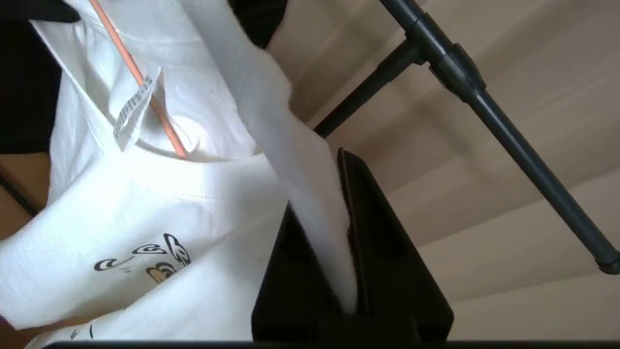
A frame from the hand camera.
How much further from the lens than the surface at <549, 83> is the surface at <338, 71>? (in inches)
8.0 inches

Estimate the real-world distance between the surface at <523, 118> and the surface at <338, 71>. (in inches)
13.8 inches

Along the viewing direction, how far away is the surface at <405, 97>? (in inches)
24.0 inches

